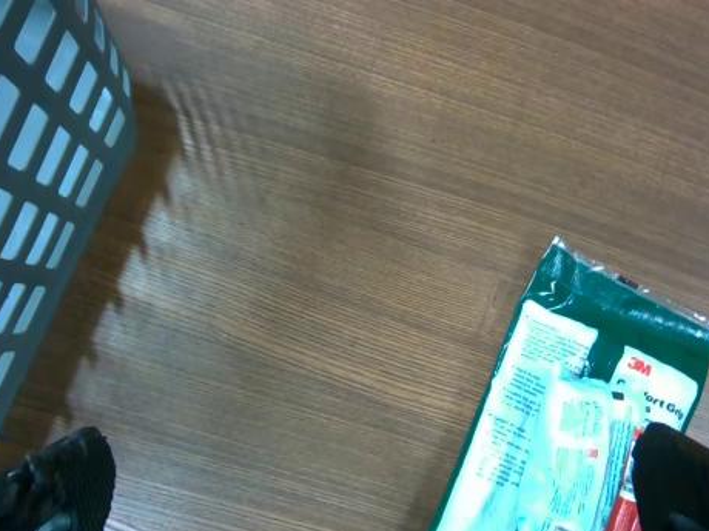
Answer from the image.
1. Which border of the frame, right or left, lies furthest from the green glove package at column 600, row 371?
Left.
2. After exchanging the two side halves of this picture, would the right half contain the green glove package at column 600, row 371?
No.
